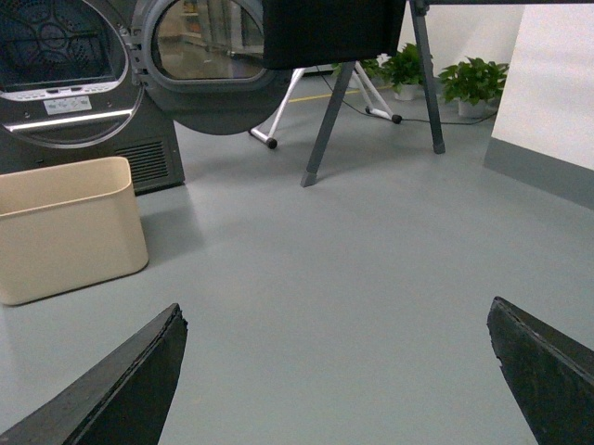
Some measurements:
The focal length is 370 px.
Question: What is the distance between the camera and the surface at (x=160, y=73)?
Answer: Close to 1149 mm.

Question: What is the distance between the camera and the surface at (x=129, y=230)?
Answer: Close to 911 mm.

Question: What is the distance between the camera and the surface at (x=303, y=194)?
Answer: Close to 1315 mm.

Question: What is the distance between the camera and the surface at (x=120, y=134)?
Answer: Close to 1207 mm.

Question: What is the distance between the camera and the surface at (x=74, y=406)?
Answer: Close to 64 mm.

